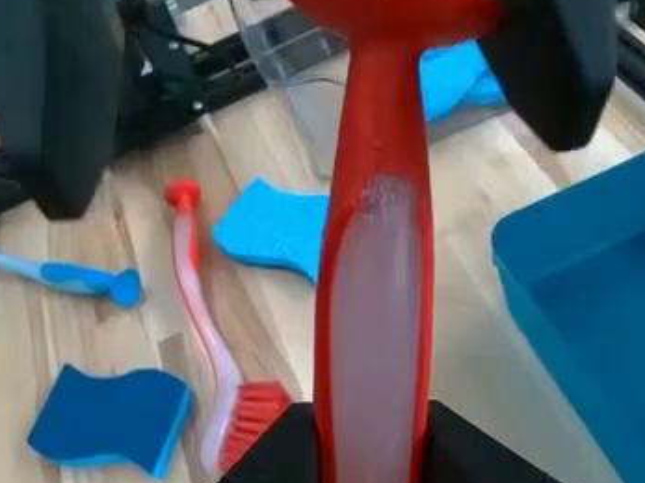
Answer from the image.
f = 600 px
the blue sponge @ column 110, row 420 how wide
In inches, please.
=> ~2.3 in
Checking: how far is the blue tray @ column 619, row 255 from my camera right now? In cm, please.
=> ~38.7 cm
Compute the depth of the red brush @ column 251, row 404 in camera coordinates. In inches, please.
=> ~14.6 in
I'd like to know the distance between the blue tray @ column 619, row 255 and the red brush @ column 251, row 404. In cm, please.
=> ~25.4 cm
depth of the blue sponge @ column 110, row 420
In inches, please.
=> ~16.0 in
